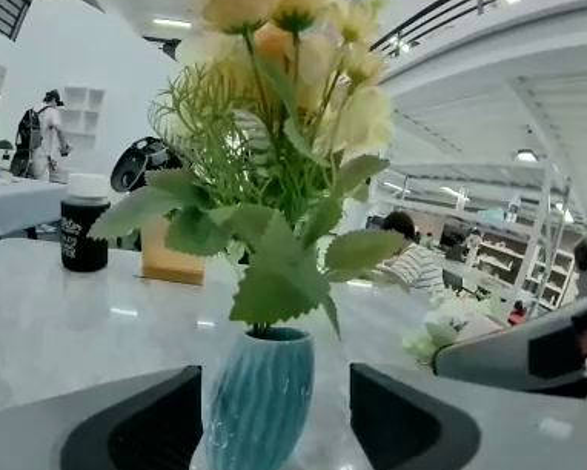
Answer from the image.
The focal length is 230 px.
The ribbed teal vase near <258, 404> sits 8.3 centimeters from the camera.
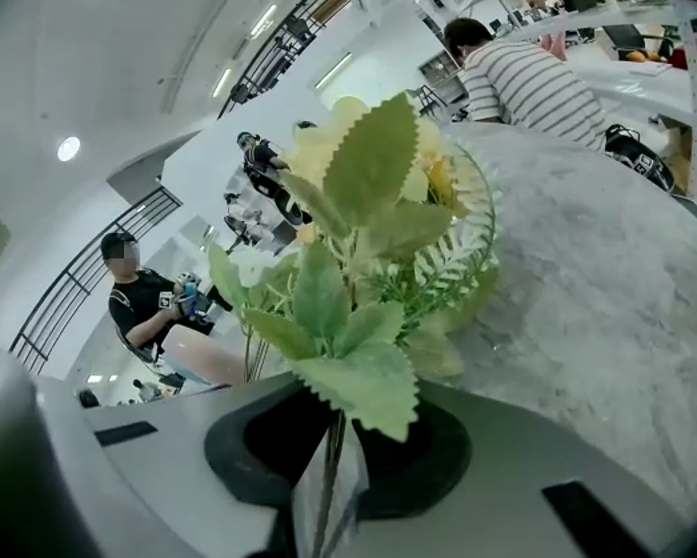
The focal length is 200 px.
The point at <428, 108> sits 334.3 centimeters from the camera.
